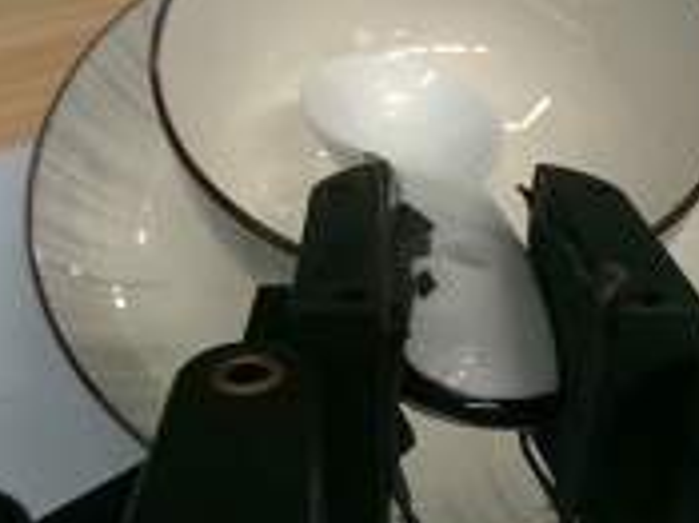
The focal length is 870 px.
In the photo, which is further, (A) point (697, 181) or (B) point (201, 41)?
(B) point (201, 41)

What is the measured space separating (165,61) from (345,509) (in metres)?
0.111

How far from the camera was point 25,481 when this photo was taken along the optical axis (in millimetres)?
195

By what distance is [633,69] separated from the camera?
0.187 meters

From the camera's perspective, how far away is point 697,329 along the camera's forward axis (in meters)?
0.075

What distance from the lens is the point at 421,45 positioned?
21.3 cm

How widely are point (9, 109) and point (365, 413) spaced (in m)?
0.238

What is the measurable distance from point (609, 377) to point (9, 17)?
0.282 metres

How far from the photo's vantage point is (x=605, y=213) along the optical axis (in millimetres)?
94

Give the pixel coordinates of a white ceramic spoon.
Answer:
[433,161]

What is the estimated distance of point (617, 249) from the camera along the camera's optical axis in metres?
0.087

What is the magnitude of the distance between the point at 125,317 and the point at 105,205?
3.0 centimetres

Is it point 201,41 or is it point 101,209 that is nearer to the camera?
point 201,41

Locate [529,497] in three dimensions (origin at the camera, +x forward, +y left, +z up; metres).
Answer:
(0.163, -0.034, -0.044)

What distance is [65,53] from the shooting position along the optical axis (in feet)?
0.958

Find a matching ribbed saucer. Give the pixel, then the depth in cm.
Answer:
(101, 245), 20.2 cm

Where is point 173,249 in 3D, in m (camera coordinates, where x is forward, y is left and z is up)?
(0.212, 0.042, 0.003)

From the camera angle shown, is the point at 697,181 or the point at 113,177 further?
the point at 113,177

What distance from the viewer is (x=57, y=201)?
0.199 meters
